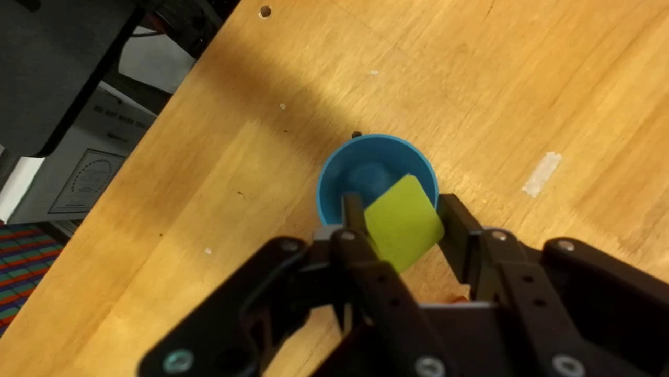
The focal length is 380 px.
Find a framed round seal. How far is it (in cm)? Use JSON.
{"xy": [90, 177], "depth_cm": 91.1}
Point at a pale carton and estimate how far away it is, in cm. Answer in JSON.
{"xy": [107, 144], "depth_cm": 89.5}
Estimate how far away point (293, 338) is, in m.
0.321
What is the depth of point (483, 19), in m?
0.318
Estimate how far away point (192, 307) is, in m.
0.325
